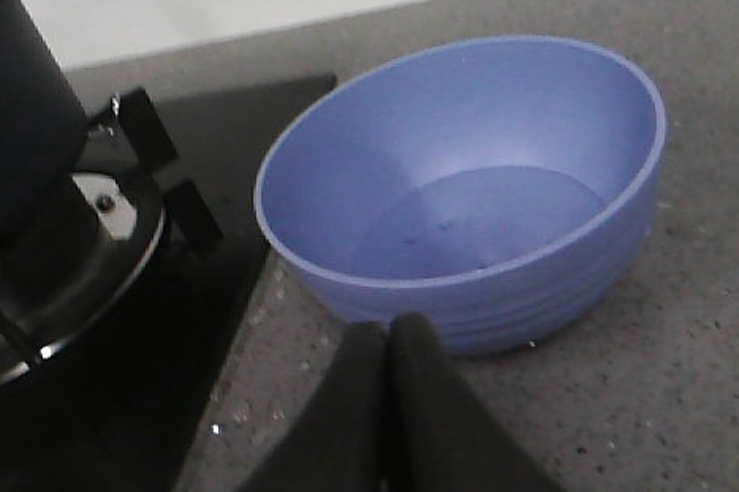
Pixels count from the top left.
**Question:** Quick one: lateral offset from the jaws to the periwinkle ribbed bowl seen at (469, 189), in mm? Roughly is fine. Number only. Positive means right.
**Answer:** 38

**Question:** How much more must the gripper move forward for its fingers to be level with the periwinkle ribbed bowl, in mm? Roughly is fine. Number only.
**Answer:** 226

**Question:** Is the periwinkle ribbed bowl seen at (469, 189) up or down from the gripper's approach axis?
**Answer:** down

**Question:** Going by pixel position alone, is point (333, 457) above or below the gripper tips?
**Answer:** below

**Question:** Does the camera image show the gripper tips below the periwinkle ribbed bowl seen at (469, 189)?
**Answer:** yes

